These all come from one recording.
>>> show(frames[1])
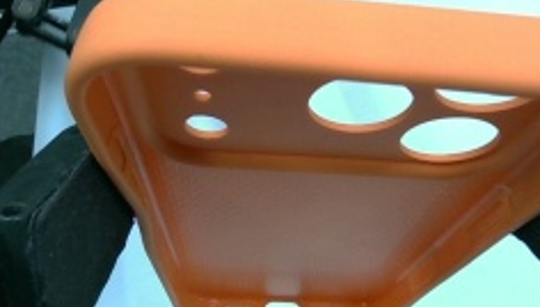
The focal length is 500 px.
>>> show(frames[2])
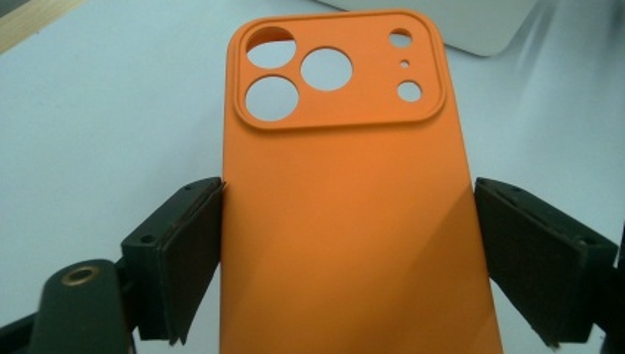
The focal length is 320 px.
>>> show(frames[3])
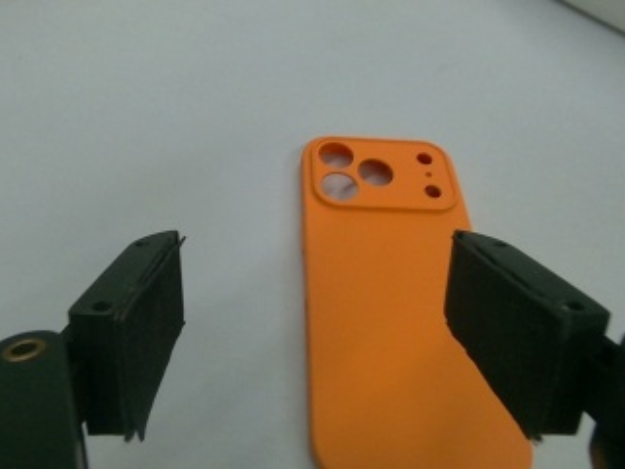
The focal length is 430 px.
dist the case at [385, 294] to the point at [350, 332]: 2 cm
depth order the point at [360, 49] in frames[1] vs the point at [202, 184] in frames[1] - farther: the point at [202, 184] in frames[1]
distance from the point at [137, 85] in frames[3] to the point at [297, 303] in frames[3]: 16 cm
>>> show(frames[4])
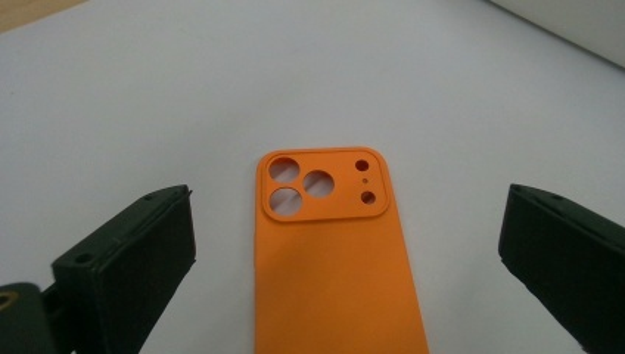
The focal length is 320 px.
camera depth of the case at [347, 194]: 17 cm
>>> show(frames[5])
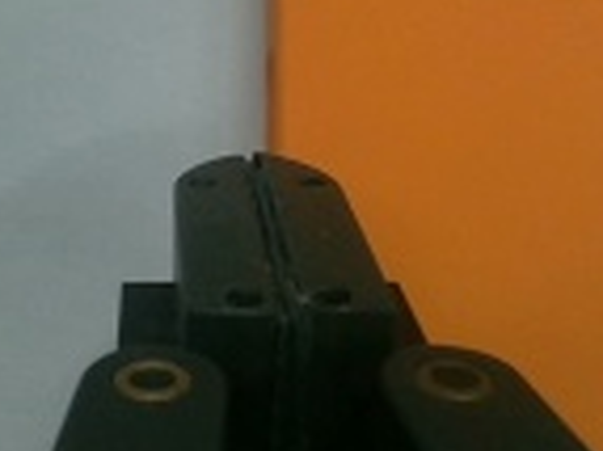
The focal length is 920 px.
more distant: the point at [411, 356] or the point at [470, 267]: the point at [470, 267]
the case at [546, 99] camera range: 12 cm
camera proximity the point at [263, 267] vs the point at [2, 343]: the point at [263, 267]
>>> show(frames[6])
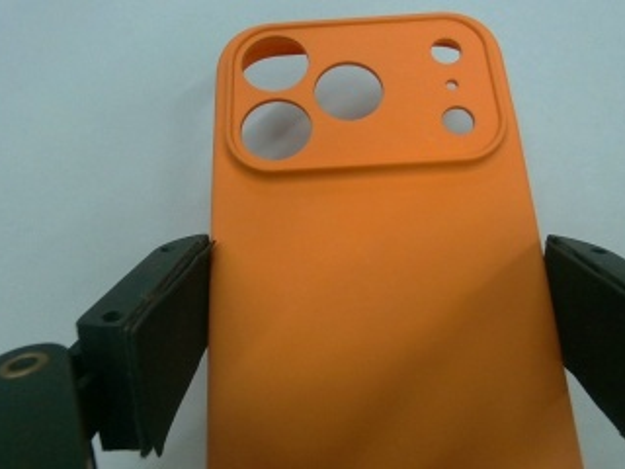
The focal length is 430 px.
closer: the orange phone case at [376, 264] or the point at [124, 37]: the orange phone case at [376, 264]
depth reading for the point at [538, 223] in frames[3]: 22 cm
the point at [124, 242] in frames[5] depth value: 12 cm
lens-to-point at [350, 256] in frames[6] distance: 8 cm
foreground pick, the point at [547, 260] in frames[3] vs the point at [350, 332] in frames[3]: the point at [350, 332] in frames[3]
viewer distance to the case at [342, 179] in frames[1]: 9 cm
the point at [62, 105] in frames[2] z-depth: 26 cm
